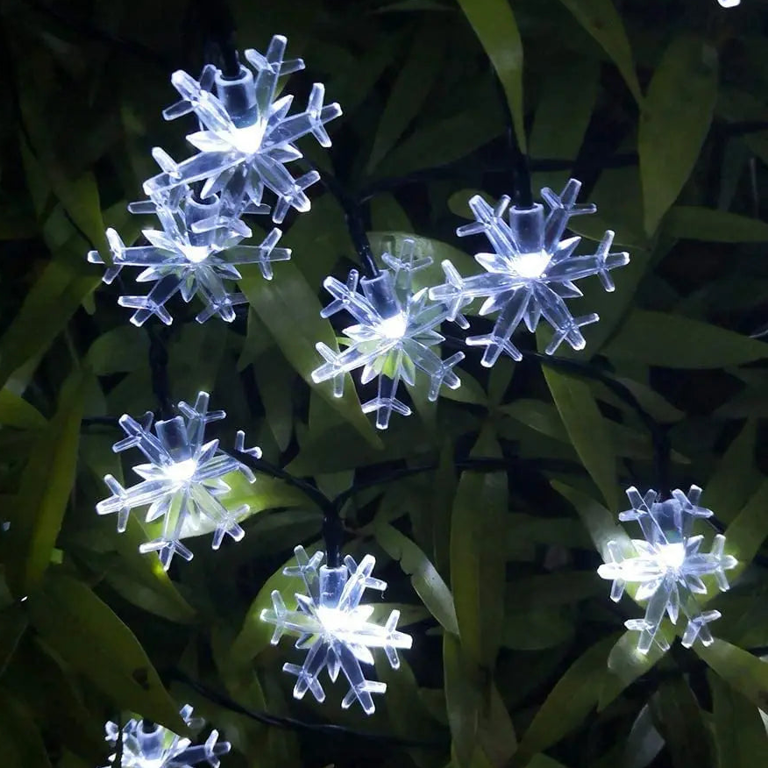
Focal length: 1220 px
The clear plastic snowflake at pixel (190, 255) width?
0.049m.
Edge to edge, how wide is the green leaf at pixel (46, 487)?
0.013m.
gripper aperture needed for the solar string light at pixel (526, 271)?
0.044m.
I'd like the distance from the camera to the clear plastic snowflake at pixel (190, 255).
0.298m.
